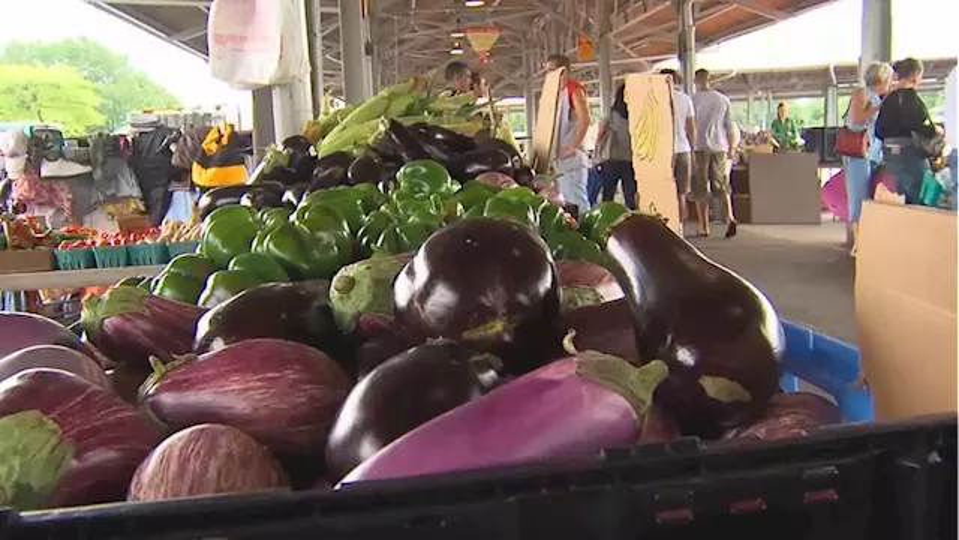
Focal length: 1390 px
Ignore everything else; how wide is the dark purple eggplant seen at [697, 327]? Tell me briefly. Probably around 10.3 centimetres.
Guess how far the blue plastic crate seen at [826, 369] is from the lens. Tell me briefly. About 127.8 centimetres from the camera.
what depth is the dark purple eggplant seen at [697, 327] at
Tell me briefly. That's 104.6 centimetres.
